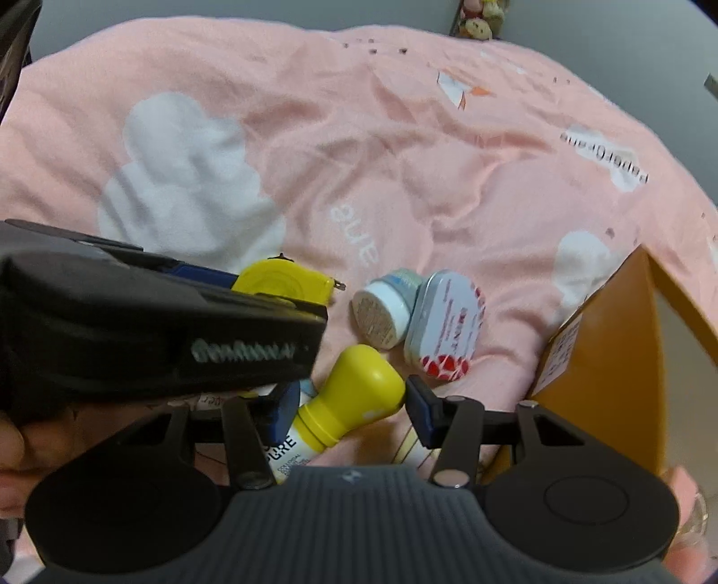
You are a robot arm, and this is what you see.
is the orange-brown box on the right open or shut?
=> open
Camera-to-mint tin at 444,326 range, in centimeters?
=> approximately 17.8 cm
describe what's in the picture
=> A black gripper is around a yellow-capped bottle on pink printed fabric, with a tape measure, a small bottle, a mint tin and an orange-brown box nearby.
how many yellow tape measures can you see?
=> just one
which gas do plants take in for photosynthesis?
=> carbon dioxide
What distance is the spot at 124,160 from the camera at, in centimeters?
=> approximately 14.0 cm
